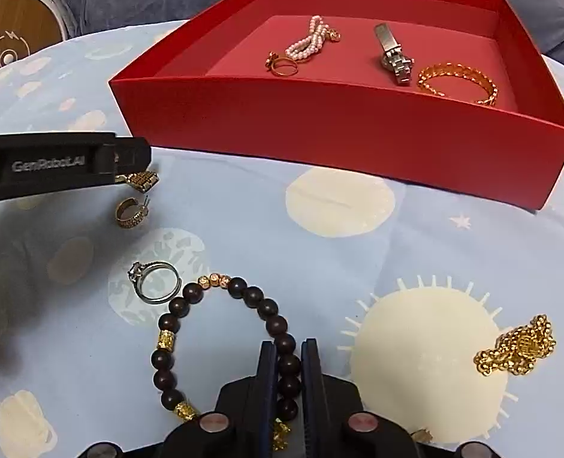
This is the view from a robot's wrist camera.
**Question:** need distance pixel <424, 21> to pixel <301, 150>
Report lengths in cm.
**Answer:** The 3D distance between pixel <424, 21> and pixel <301, 150> comes to 23.8 centimeters.

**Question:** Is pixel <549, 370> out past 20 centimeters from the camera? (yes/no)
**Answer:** no

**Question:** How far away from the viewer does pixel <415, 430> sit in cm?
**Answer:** Pixel <415, 430> lies at roughly 10.2 centimeters from the camera.

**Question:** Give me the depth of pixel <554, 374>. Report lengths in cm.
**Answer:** The camera is separated from pixel <554, 374> by 10.3 centimeters.

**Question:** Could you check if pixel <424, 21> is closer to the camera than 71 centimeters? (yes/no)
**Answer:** yes

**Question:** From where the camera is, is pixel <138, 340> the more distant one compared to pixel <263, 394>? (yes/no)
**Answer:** yes

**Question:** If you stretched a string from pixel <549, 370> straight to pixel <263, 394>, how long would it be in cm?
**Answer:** The estimated distance from pixel <263, 394> to pixel <549, 370> is 10.8 centimeters.

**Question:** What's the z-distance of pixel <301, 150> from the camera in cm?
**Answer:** Pixel <301, 150> is at a depth of 18.0 centimeters.

